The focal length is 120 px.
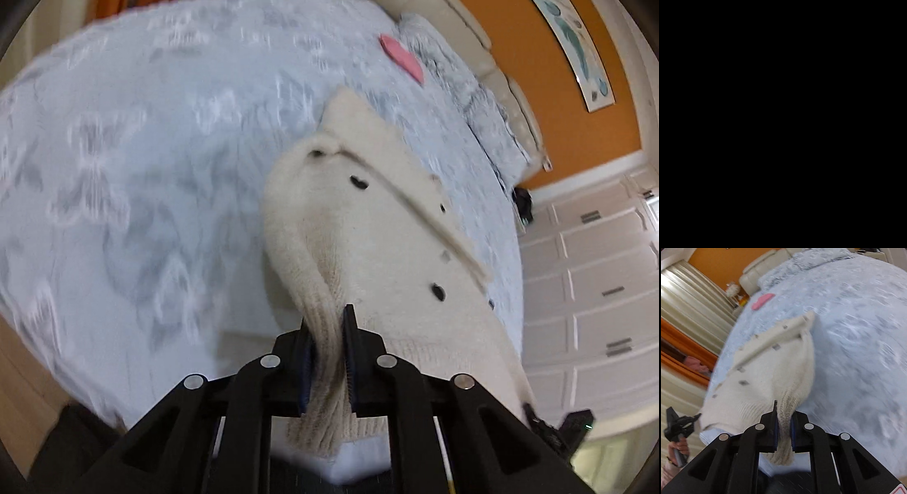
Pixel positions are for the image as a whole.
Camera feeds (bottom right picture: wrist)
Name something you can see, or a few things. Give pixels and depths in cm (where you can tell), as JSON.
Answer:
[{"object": "bed", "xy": [868, 342], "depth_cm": 26.4}, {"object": "cardigan", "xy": [764, 369]}, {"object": "cream headboard", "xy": [755, 272]}]

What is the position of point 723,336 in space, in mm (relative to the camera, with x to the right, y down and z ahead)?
(-967, -553, 1646)

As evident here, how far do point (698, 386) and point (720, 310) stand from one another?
1.39m

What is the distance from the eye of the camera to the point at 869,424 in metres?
0.18

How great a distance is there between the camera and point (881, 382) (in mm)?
203

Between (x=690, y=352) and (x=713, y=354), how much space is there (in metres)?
0.36

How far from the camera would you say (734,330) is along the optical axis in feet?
3.42

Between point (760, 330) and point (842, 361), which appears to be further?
point (760, 330)

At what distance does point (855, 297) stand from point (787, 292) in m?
0.62

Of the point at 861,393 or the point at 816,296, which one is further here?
the point at 816,296

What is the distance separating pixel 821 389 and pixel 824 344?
0.494ft

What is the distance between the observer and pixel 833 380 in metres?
0.28

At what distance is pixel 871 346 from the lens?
0.26 m

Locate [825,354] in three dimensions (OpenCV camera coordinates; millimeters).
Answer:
(124, -51, 332)

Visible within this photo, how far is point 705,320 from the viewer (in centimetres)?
138.4

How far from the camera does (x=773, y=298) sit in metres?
0.91

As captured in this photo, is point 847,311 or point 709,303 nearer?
point 847,311

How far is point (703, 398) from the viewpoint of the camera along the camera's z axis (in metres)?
1.17
